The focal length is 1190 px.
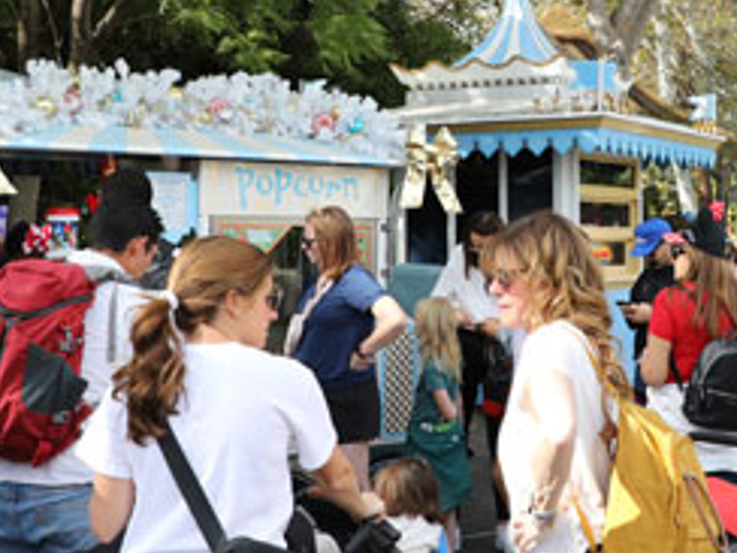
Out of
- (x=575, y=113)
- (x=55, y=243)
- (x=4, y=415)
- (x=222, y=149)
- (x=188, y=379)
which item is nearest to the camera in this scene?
(x=188, y=379)

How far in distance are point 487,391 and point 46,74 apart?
3218mm

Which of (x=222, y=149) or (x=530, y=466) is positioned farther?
(x=222, y=149)

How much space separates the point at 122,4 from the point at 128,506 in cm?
971

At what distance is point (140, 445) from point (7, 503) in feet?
4.70

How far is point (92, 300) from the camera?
3.87 m

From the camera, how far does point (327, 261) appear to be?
5.68 meters

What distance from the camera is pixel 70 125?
747 centimetres

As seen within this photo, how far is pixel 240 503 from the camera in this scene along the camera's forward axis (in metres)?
2.71

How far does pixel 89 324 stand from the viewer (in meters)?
3.90

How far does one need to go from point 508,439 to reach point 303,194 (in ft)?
19.2

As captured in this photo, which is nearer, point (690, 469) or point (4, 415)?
point (690, 469)

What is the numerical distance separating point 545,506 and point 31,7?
10.1 metres

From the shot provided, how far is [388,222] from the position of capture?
967 cm

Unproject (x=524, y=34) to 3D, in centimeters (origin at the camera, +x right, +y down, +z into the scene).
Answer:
(151, -235, 1135)

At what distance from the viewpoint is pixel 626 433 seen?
288 centimetres

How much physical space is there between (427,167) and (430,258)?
2.49 meters

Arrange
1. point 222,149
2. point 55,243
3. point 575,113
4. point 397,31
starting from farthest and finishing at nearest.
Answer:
point 397,31 > point 575,113 > point 222,149 > point 55,243

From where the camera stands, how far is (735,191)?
26.4 m

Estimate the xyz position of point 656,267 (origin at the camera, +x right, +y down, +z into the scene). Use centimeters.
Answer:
(175, -5, 706)

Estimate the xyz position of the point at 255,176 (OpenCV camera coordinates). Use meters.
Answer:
(-0.76, -0.69, 8.36)

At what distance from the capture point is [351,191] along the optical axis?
9136 millimetres

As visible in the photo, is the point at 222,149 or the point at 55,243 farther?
the point at 222,149
